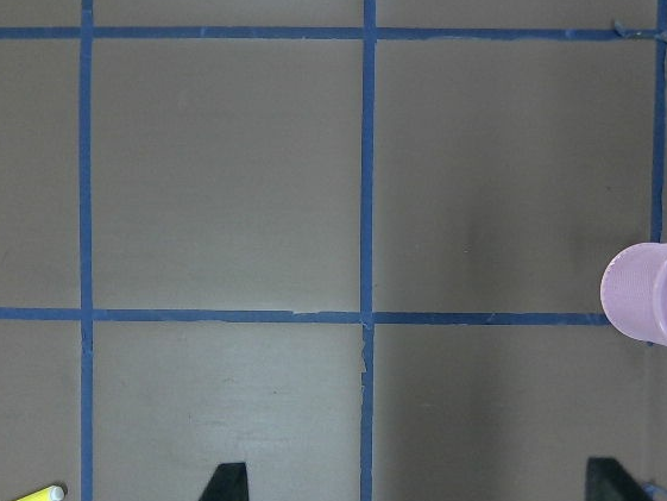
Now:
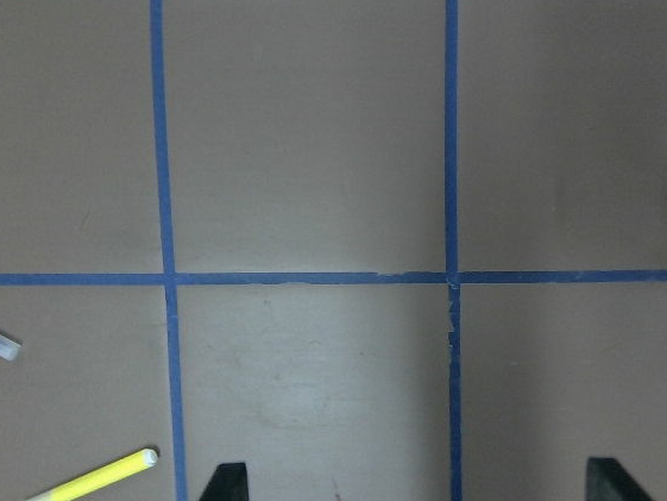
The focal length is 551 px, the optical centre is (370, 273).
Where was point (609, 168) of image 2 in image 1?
[518, 214]
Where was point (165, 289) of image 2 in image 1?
[82, 325]
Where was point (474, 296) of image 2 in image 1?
[388, 337]
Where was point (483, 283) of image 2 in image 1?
[396, 324]
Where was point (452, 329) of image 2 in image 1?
[365, 369]
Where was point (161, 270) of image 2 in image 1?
[78, 306]
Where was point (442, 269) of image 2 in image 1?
[357, 309]
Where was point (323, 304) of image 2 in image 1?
[238, 341]
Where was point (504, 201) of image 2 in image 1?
[417, 244]
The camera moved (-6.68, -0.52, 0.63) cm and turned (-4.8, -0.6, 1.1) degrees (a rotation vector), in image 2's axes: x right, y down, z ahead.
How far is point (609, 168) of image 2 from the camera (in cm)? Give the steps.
Same point in image 1: (518, 214)
Lens distortion: small
With the camera's turn undone = (518, 214) rotated by (4.8, 0.6, -1.1) degrees = (525, 164)
Parallax in x = 525 - 609 = -84 px
Pixels from centre = 525 - 370 = 155 px
Depth = (focal length * move right - pixels from centre * move ahead) / parallax = (551 * (-6.68) - 155 * 0.63) / (-84) = (-3680.68 - 97.65) / (-84) = -3778.33 / (-84) = 45.0 cm
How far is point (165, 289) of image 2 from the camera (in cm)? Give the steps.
Same point in image 1: (82, 325)
Lens distortion: small
With the camera's turn undone = (82, 325) rotated by (4.8, 0.6, -1.1) degrees = (91, 284)
Parallax in x = 91 - 165 = -74 px
Pixels from centre = 91 - 370 = -279 px
Depth = (focal length * move right - pixels from centre * move ahead) / parallax = (551 * (-6.68) - (-279) * 0.63) / (-74) = (-3680.68 - (-175.77)) / (-74) = -3504.91 / (-74) = 47.4 cm
